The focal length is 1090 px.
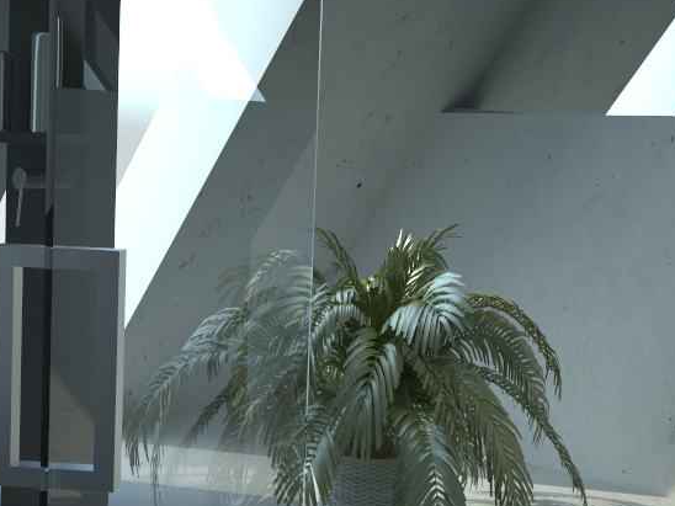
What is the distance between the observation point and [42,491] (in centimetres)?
69

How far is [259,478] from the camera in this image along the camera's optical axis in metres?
1.34

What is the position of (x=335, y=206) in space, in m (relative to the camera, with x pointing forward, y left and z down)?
(4.05, 0.01, -0.17)

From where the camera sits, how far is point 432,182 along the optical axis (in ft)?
13.3

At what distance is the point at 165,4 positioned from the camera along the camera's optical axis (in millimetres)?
866

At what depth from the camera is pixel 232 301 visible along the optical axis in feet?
3.76

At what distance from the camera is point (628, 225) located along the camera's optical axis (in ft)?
11.5

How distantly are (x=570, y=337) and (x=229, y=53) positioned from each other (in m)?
2.79

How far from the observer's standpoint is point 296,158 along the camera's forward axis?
1.48 m

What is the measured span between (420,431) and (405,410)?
10cm

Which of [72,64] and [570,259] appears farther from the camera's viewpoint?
[570,259]

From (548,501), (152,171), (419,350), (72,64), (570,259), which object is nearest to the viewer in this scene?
(72,64)

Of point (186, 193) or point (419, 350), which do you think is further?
point (419, 350)

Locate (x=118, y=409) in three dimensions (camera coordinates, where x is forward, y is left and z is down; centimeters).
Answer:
(69, 13, 10)

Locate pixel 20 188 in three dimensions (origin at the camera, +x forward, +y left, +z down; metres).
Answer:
(2.00, 0.56, -0.11)

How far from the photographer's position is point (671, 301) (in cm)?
342

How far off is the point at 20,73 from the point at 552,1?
2261mm

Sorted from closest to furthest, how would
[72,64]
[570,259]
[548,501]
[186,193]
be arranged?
[72,64]
[186,193]
[548,501]
[570,259]

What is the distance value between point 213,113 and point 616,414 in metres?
2.83

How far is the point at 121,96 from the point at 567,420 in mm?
3148

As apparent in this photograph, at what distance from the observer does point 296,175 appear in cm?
148

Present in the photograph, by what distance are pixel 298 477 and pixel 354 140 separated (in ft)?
7.58

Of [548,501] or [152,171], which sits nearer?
[152,171]
